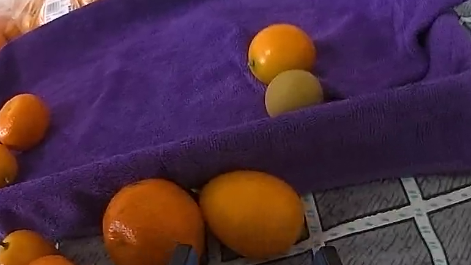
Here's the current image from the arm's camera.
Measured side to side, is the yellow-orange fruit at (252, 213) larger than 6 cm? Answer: no
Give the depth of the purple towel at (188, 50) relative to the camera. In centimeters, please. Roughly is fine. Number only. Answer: 25
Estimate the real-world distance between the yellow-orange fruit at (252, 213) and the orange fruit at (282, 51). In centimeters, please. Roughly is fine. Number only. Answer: 9
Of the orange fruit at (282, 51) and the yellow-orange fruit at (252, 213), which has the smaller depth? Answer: yellow-orange fruit
